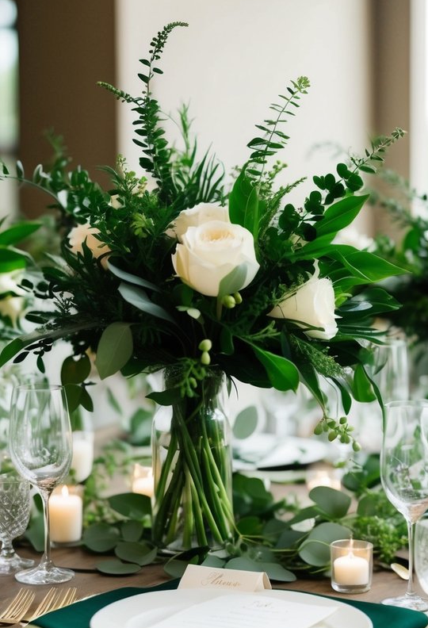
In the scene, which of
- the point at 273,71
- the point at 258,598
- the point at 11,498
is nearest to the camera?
the point at 258,598

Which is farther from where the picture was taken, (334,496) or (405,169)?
(405,169)

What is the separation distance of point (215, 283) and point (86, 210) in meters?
0.22

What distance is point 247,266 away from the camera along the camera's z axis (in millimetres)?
1247

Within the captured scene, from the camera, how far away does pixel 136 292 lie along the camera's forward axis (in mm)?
1292

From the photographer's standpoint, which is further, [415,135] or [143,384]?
[415,135]

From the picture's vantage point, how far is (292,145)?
14.0 ft

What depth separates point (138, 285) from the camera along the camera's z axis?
1.32m

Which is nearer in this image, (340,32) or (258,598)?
(258,598)

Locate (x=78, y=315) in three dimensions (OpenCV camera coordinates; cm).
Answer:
(-17, 0, 137)

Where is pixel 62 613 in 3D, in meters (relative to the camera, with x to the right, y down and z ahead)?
(-0.16, 0.31, 1.09)

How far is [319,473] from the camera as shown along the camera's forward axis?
1741 mm

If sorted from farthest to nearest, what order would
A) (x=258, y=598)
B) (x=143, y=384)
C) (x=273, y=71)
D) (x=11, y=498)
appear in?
(x=273, y=71)
(x=143, y=384)
(x=11, y=498)
(x=258, y=598)

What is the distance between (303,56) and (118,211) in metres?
3.23

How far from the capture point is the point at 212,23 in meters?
3.78

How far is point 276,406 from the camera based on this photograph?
214 cm

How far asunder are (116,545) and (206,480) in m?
0.16

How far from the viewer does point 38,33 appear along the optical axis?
11.5ft

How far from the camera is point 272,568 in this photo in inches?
51.3

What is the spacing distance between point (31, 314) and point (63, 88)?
2180 mm

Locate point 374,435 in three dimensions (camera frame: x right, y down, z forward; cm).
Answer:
(30, 23, 201)

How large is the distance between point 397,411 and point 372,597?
0.22 m

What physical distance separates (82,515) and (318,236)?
561 mm
